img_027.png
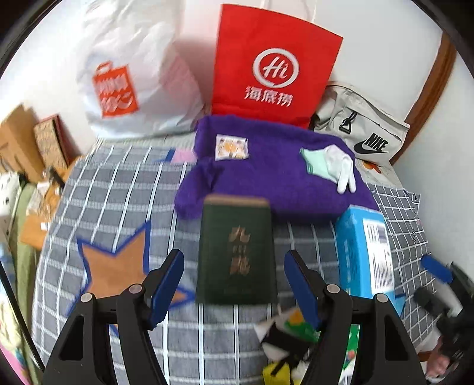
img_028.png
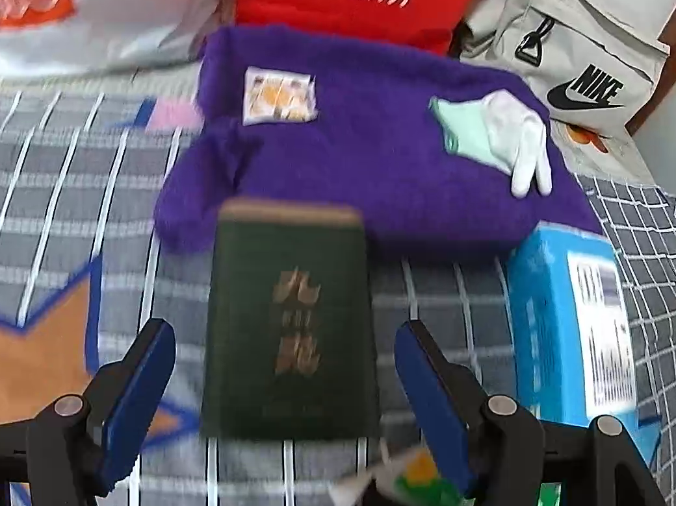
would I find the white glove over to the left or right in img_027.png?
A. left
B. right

B. right

